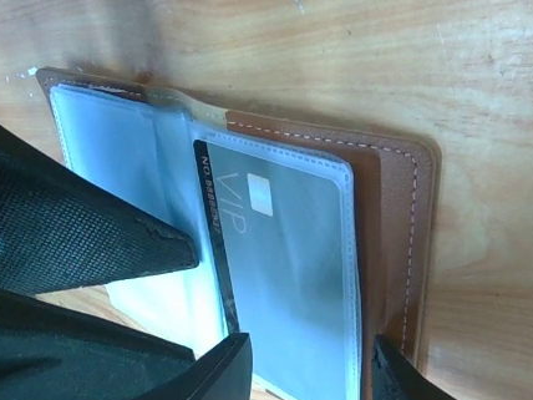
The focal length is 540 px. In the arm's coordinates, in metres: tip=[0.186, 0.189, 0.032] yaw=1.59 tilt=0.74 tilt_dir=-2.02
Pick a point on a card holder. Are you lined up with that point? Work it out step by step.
Card holder: pixel (392, 161)
Going straight down, the gripper lands at: (330, 327)
Error right in the image ≈ 0.014 m
Error up in the image ≈ 0.052 m
Image right, in the arm's axes = (cos(yaw), sin(yaw)) = (cos(1.59), sin(1.59)) = (-0.019, 1.000)
Image up, in the arm's axes = (-sin(yaw), cos(yaw)) = (-1.000, -0.019)
Move = error right * image right + error up * image up = 0.014 * (-0.019, 1.000) + 0.052 * (-1.000, -0.019) = (-0.052, 0.013) m
Goal = tip + move = (0.186, 0.189) + (-0.052, 0.013) = (0.134, 0.202) m
Length of the move = sqrt((-0.052)^2 + 0.013^2) = 0.054 m
Lined up (within 0.02 m)? 0.054 >= 0.02, so no
